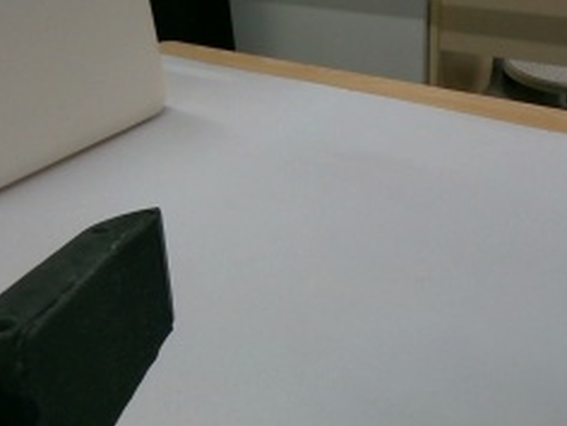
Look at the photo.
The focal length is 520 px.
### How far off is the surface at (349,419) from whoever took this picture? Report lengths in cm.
22.2 centimetres

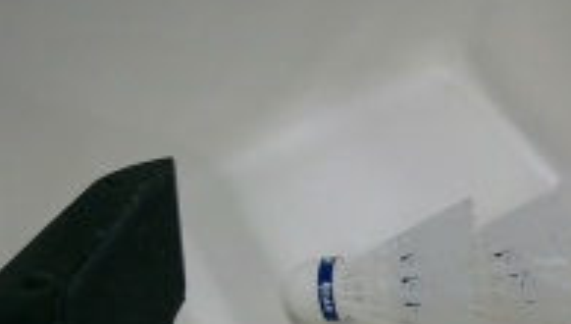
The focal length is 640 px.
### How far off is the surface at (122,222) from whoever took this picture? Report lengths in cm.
7.9 centimetres

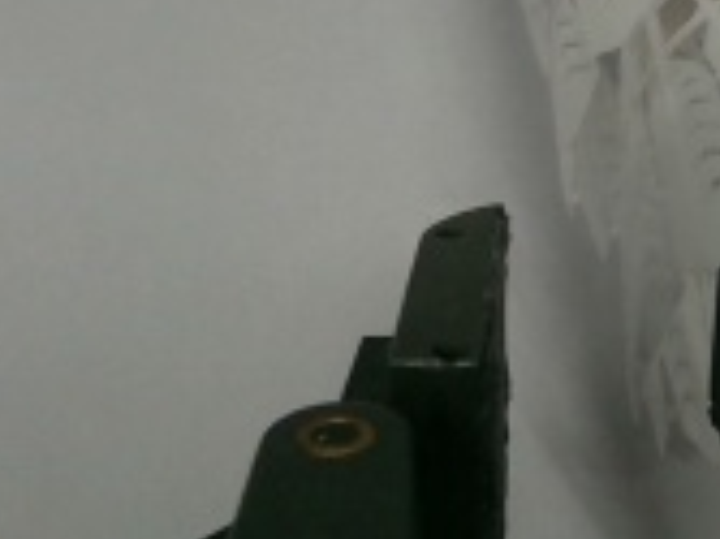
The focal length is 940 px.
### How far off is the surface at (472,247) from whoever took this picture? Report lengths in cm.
9.0 centimetres

